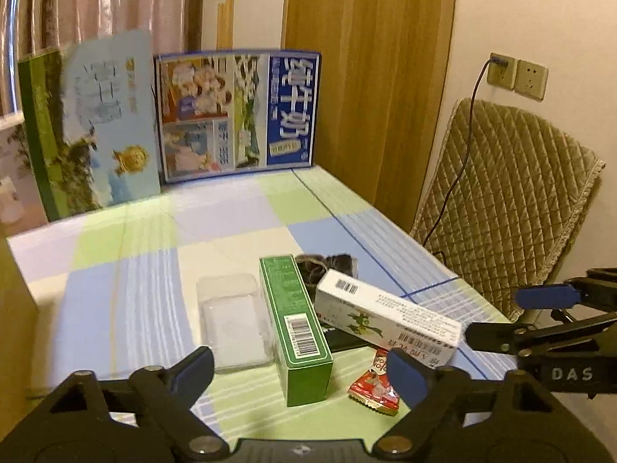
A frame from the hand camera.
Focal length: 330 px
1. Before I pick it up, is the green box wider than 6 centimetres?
No.
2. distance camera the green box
20.4 centimetres.
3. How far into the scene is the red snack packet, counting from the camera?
23.1 centimetres.
